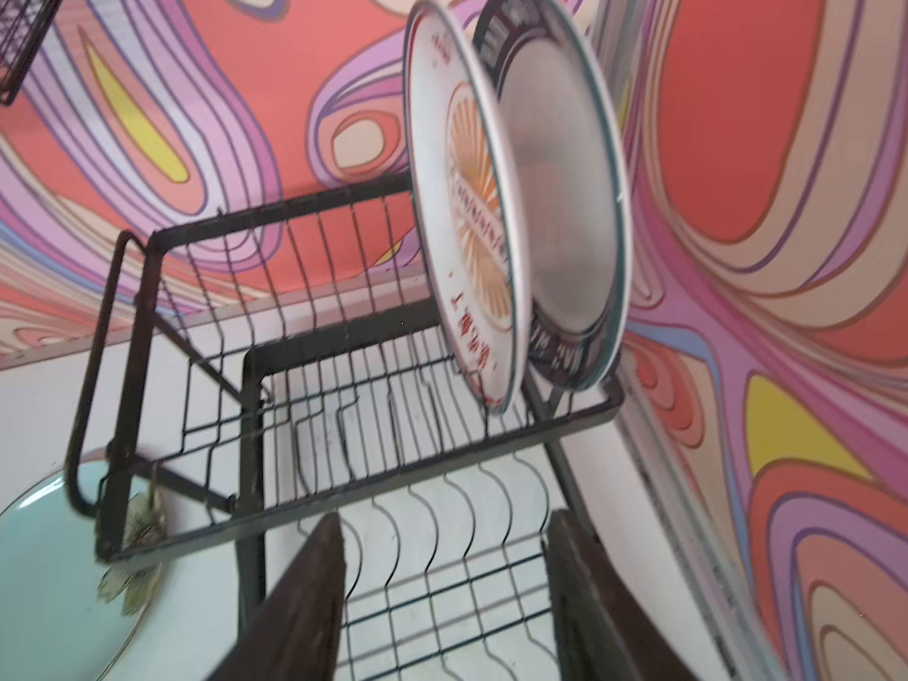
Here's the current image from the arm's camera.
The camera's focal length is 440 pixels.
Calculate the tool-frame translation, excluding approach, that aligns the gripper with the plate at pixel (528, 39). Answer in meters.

right 0.037 m; up 0.090 m

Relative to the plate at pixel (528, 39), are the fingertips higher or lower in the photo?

lower

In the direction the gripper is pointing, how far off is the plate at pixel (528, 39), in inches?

7.5 in

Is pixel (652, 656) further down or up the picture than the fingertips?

down

